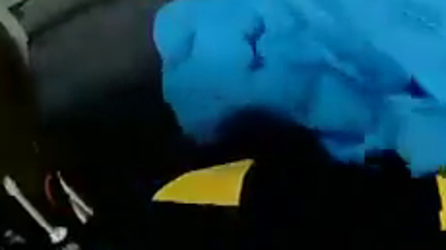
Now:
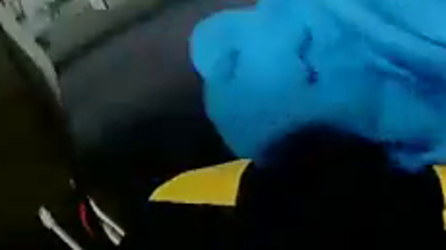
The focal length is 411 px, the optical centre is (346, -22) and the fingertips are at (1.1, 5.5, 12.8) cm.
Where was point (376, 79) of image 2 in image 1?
[316, 70]
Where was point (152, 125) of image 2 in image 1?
[114, 97]
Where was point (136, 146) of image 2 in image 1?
[98, 116]
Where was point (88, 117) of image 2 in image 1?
[55, 87]
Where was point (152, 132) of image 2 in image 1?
[113, 104]
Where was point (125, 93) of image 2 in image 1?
[91, 66]
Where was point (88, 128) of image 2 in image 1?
[54, 98]
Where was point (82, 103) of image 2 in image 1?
[50, 74]
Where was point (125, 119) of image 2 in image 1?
[89, 90]
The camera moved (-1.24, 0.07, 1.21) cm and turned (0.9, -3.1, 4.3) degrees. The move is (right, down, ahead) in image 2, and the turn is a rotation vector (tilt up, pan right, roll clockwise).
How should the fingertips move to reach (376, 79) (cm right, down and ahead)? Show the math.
Match in image 1: (316, 70)
Lens distortion: small
Corrected for the turn = (316, 70) rotated by (-0.9, 3.1, -4.3) degrees = (345, 78)
Shift in x = 345 - 376 = -31 px
Pixels from centre = 345 - 346 = -1 px
Depth = (focal length * move right - pixels from centre * move ahead) / shift = (411 * (-1.24) - (-1) * 1.21) / (-31) = (-509.64 - (-1.21)) / (-31) = -508.43 / (-31) = 16.4 cm
Right of the camera = (x - centre x) * depth / focal length = (376 - 346) * 16.4 / 411 = 1.2 cm
Down from the camera = (y - centre y) * depth / focal length = (79 - (-22)) * 16.4 / 411 = 4.0 cm
Offset = (right, down, depth) - fingertips = (1.2, 4.0, 16.4) - (1.1, 5.5, 12.8) = (0.1, -1.5, 3.6) cm
If I closed now, would that point be between the fingertips? no
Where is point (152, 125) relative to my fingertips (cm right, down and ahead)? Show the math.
Match in image 1: (114, 97)
Lens distortion: too large to triangulate
Depth by eye ≈ 20.5 cm
Right of the camera ≈ -11.1 cm
Down from the camera ≈ 8.4 cm
Offset = (right, down, depth) - fingertips = (-11.1, 8.4, 20.5) - (1.1, 5.5, 12.8) = (-12.2, 2.9, 7.7) cm
If I closed now, would that point be between the fingertips? no
